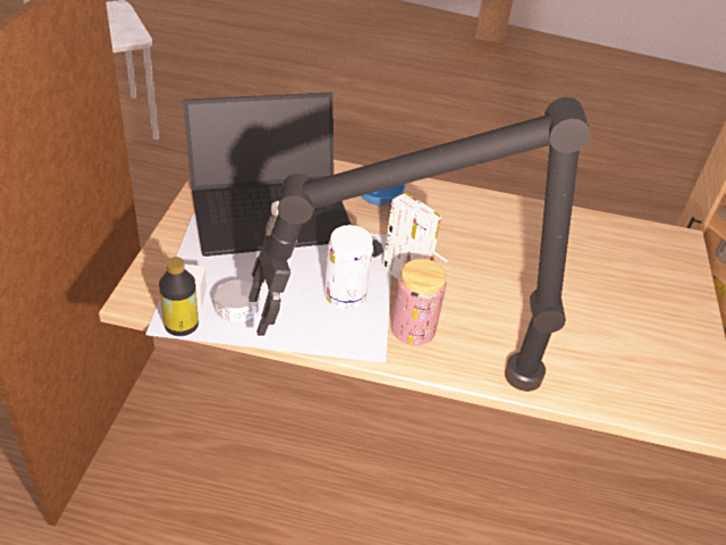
Of pixel [387, 404] and the box near [410, 233], the shallower in depth is the box near [410, 233].
Along the camera's viewing axis, pixel [221, 360] is 2.4 m out.
For pixel [404, 374] versus pixel [61, 404], the deeper object is pixel [61, 404].
Ranking pixel [176, 293] and pixel [717, 228] by depth, the farther comes out as pixel [717, 228].
The can near [235, 301] appears at a camera distance of 1.4 m.
The z-distance from the camera to the jar near [348, 267] is 1.4 m.
